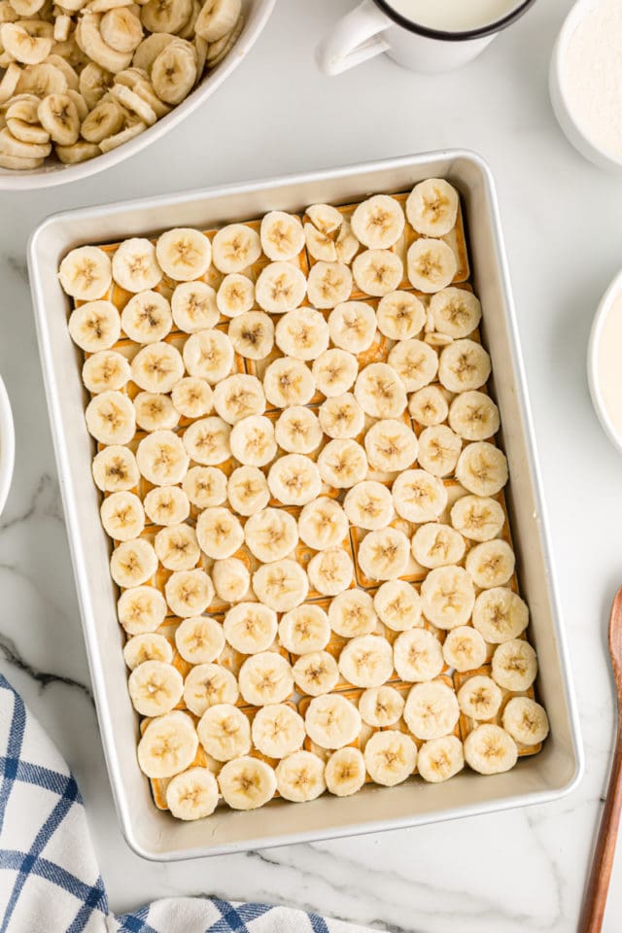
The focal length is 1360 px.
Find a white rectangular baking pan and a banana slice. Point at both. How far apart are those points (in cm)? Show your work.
White rectangular baking pan: pixel (96, 554), depth ≈ 72.0 cm
Banana slice: pixel (167, 745), depth ≈ 72.8 cm
Gap across the image ≈ 10.9 cm
Depth gap = 72.8 - 72.0 = 0.8 cm
Distance = √(gap across the image² + depth gap²) = √(10.9² + 0.8²) = 10.9 cm
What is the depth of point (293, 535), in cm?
73.1
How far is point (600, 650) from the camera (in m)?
0.77
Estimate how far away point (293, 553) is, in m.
0.74
